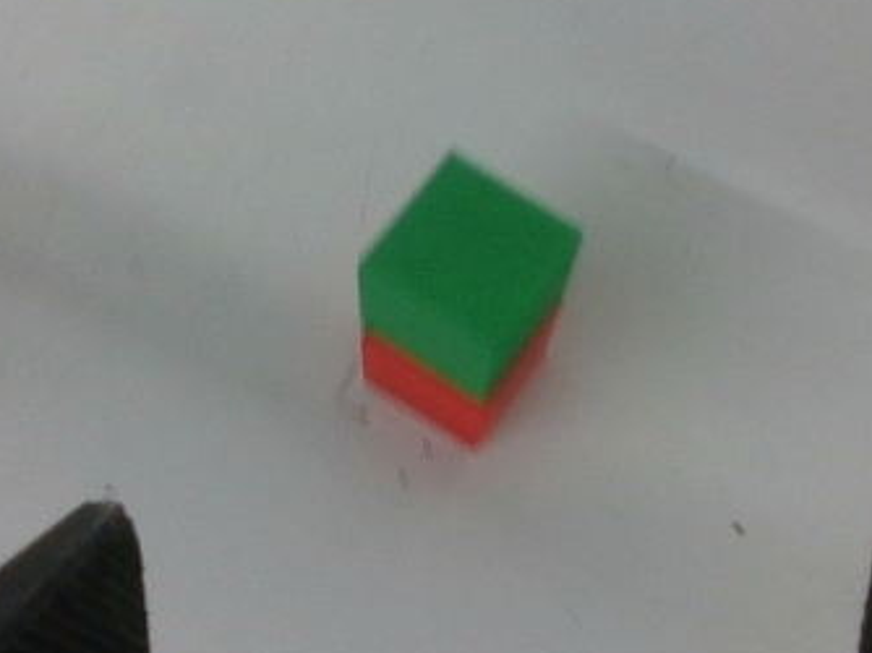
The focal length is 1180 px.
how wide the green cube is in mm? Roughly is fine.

Approximately 52mm.

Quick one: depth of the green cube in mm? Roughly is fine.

Estimated at 345mm.

